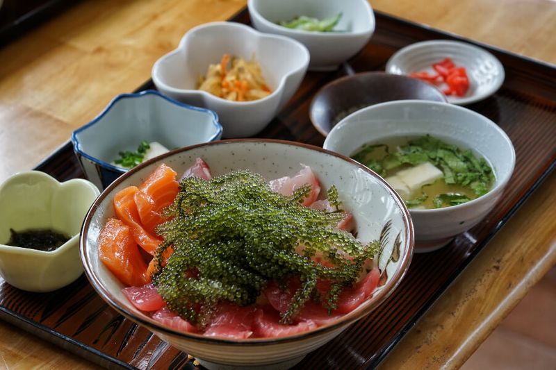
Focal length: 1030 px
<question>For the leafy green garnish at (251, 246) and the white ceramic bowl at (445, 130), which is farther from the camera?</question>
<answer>white ceramic bowl</answer>
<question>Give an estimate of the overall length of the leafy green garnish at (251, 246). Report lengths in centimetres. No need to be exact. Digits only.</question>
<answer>10</answer>
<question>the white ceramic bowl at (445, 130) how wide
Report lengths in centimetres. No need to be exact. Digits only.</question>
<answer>10</answer>
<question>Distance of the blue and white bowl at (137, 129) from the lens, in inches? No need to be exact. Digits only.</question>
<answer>26</answer>
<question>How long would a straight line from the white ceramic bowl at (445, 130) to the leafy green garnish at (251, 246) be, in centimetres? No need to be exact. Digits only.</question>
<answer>19</answer>
